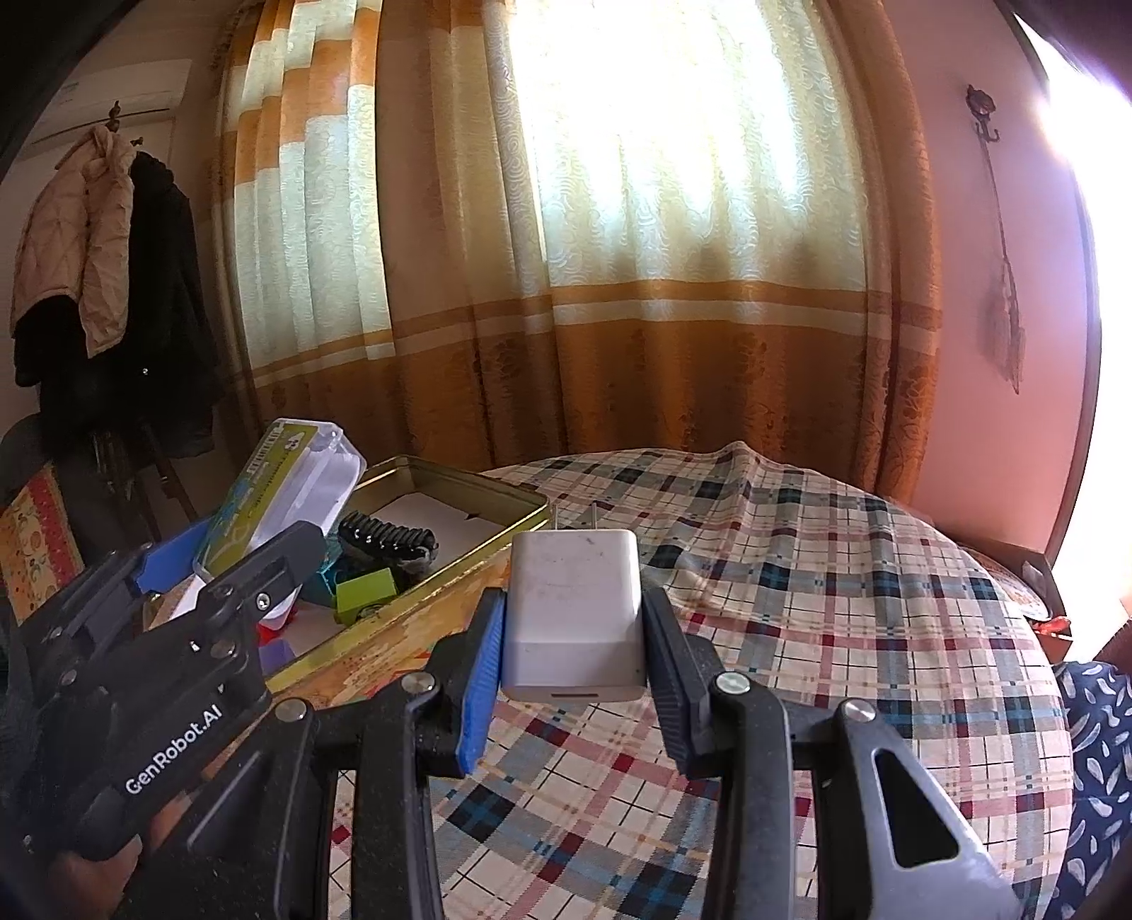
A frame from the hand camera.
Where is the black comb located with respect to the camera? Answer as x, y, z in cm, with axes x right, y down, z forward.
(-12.0, 3.5, 26.4)
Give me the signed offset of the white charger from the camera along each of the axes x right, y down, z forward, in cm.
(0.1, 3.2, 11.0)
